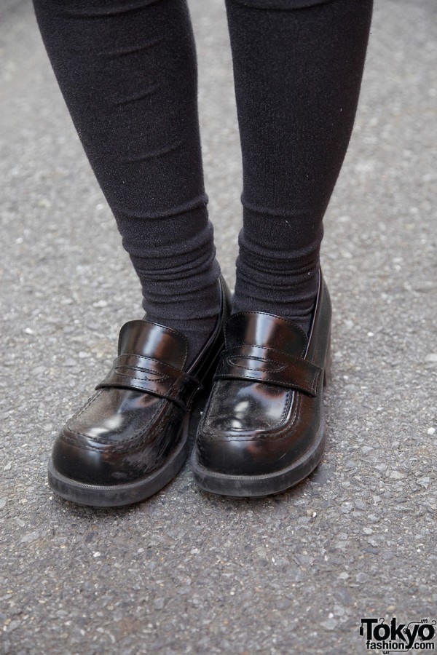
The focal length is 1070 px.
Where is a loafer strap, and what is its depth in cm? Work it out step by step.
Pixel: (269, 368)
Opposite edges: (220, 359), (320, 378)
Apparent size = √((320 − 220)² + (378 − 359)²) = 102 px
Physical size ≈ 7.6 cm
Depth = focal length × physical size ÷ apparent size = 1070 × 7.6 ÷ 102 = 79.7 cm
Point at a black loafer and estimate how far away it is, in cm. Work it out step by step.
Pixel: (134, 417)
Opposite edges: (77, 502), (223, 282)
Apparent size = √((223 − 77)² + (502 − 282)²) = 264 px
Physical size ≈ 19.7 cm
Depth = focal length × physical size ÷ apparent size = 1070 × 19.7 ÷ 264 = 79.8 cm
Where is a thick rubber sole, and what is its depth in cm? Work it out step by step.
Pixel: (268, 479)
Opposite edges: (220, 495), (325, 425)
Apparent size = √((325 − 220)² + (495 − 425)²) = 126 px
Physical size ≈ 9.2 cm
Depth = focal length × physical size ÷ apparent size = 1070 × 9.2 ÷ 126 = 78.1 cm
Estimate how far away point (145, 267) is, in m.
0.829
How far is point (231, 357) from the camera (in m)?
0.810
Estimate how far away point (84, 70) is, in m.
0.755
